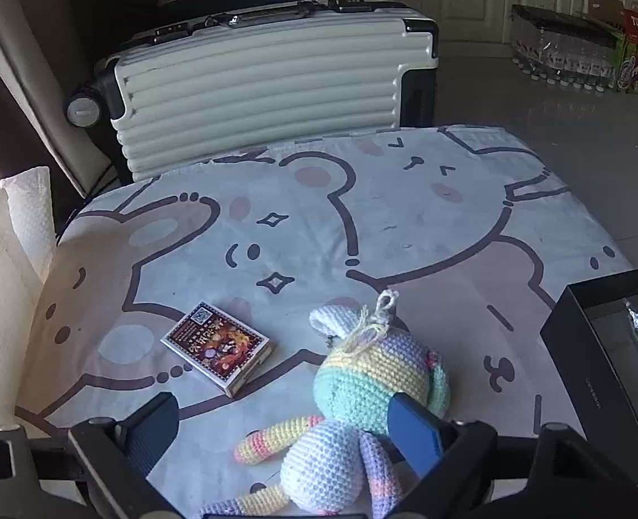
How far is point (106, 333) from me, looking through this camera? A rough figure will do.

Somewhere near 0.38 meters.

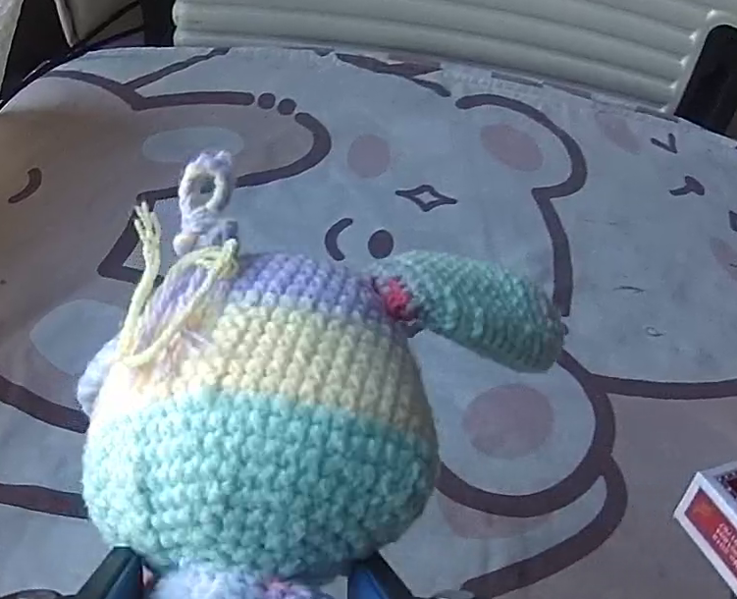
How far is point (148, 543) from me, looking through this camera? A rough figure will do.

Somewhere near 0.11 meters.

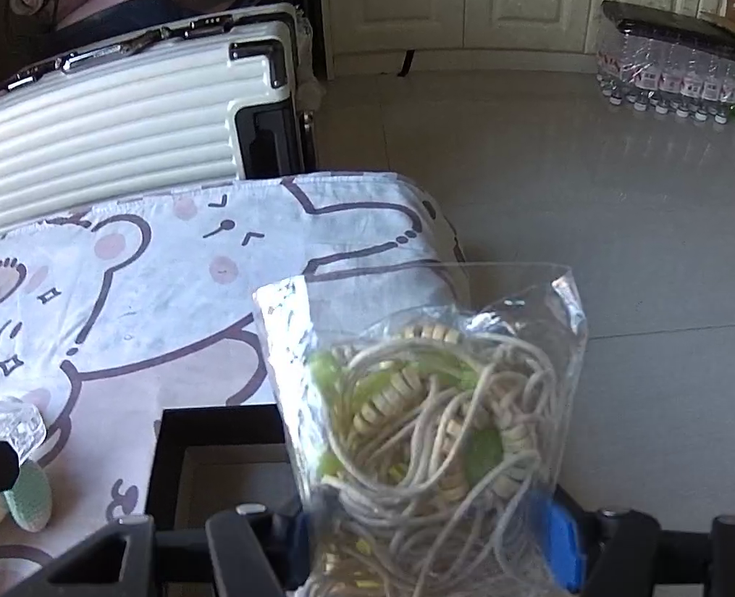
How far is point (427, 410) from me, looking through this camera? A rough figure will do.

Somewhere near 0.11 meters.

